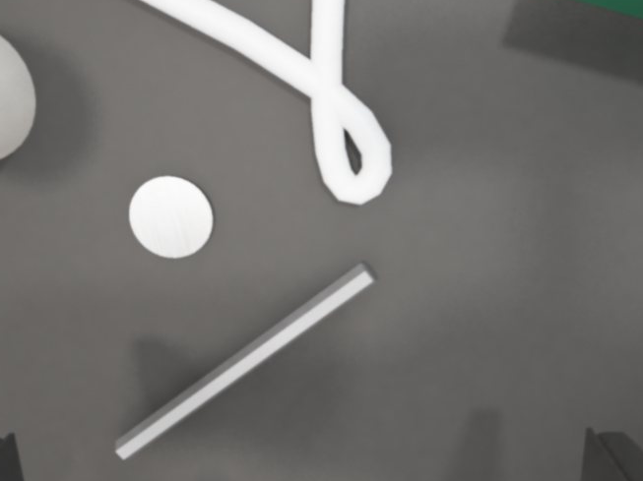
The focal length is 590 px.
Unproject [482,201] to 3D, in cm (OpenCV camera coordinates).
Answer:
(3.9, -0.9, 14.0)

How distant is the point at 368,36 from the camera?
131 millimetres

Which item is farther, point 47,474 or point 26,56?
point 47,474

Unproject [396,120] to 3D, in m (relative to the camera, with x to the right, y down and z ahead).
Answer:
(0.017, -0.028, 0.136)

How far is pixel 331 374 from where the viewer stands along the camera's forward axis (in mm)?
155

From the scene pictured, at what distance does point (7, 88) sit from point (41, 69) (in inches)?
0.47

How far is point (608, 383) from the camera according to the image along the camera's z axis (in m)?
0.152

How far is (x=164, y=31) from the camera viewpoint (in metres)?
0.133

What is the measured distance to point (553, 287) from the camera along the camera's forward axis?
0.145 meters

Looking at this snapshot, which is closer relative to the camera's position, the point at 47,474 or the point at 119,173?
the point at 119,173

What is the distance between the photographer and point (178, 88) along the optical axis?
5.38 inches

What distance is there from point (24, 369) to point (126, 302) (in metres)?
0.036

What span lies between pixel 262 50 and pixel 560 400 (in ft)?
0.380

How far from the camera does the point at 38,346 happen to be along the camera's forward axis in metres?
0.157

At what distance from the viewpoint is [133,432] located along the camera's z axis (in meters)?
0.159

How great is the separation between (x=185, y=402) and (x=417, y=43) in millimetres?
106

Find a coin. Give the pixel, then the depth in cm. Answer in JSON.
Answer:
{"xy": [171, 216], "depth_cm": 14.3}
